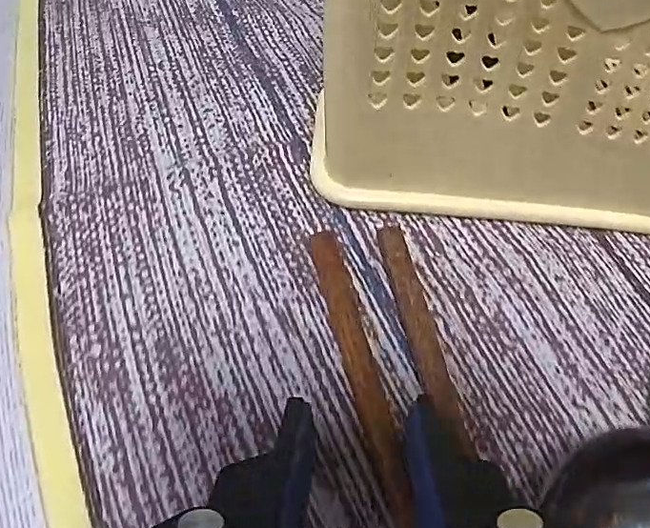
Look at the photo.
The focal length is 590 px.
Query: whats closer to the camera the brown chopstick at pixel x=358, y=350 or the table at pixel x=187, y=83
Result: brown chopstick
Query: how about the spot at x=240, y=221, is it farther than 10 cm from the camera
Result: Yes
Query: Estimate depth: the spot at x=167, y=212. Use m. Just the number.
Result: 0.167
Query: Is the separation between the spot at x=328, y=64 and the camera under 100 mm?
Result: No
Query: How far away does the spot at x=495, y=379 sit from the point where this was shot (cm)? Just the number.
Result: 13.8
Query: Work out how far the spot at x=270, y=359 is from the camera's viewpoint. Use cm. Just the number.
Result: 13.9
